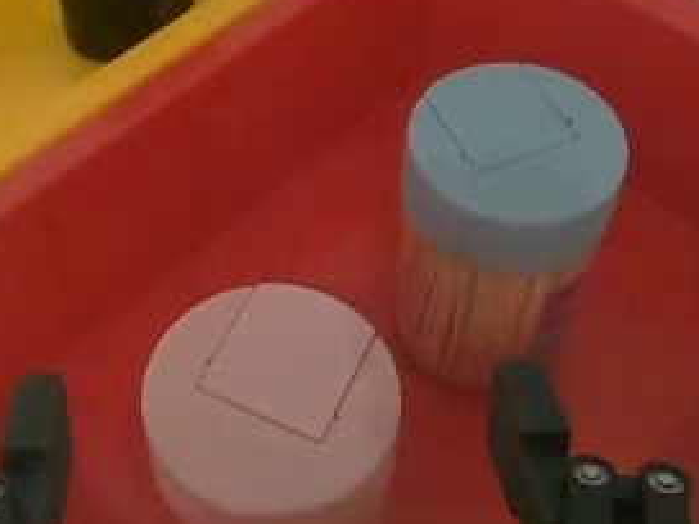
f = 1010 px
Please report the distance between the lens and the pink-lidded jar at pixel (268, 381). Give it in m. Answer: about 0.194 m
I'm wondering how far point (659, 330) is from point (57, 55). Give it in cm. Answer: about 22.4 cm
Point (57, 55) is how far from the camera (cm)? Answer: about 35.9 cm
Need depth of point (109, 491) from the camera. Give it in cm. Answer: about 26.9 cm
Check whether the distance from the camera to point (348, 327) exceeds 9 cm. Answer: yes
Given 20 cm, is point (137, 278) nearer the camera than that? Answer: no
